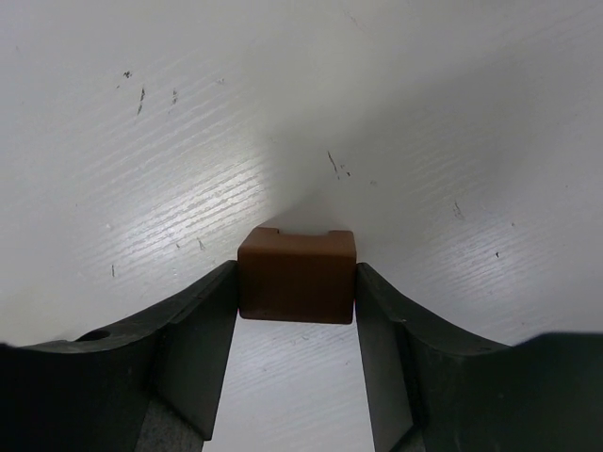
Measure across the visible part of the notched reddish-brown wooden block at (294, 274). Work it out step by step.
True size ≈ 4.2 cm
Endpoints: (239, 273), (354, 277)
Apparent size = √((354 − 239)² + (277 − 273)²) = 115 px
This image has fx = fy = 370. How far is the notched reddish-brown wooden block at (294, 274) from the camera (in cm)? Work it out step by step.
Depth = focal length × true size / apparent size = 370 × 4.2 / 115 = 13.5 cm
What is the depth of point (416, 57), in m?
0.143
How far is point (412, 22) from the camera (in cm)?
14.0
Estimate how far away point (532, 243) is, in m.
0.158
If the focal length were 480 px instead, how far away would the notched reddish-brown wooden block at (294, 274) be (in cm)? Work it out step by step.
Depth = focal length × true size / apparent size = 480 × 4.2 / 115 = 17.5 cm
